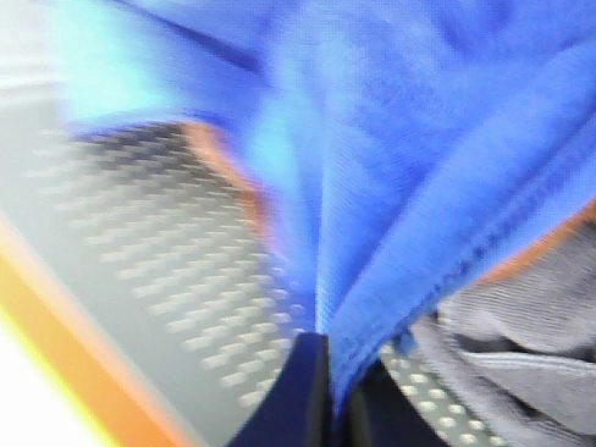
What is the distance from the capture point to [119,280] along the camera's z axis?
24.9 centimetres

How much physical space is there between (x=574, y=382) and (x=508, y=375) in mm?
26

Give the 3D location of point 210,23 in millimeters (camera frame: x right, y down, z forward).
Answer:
(-34, -79, 241)

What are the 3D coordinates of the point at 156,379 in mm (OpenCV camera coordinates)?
(-51, 56, 223)

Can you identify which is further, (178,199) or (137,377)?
(178,199)

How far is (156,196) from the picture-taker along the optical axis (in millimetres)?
295

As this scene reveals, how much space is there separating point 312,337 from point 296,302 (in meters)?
0.169

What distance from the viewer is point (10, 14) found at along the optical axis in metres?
0.280

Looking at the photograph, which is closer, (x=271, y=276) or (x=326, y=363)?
(x=326, y=363)

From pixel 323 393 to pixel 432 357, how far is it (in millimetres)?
188

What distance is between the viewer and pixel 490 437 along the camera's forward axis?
0.844ft

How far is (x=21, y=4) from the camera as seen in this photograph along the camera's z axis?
0.281 metres

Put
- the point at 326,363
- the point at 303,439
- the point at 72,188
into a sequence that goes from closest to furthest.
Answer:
the point at 303,439, the point at 326,363, the point at 72,188

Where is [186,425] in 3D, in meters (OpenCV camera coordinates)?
(-0.039, 0.070, 0.214)

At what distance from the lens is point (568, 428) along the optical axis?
24.1 centimetres

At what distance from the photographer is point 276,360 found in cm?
25.2

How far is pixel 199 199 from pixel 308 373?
0.218 meters

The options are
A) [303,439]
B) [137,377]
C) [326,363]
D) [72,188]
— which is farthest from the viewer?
[72,188]

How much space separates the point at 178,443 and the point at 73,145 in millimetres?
155

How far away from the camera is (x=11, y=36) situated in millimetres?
286

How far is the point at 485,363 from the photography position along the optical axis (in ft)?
0.812

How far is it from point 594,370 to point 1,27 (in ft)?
0.940
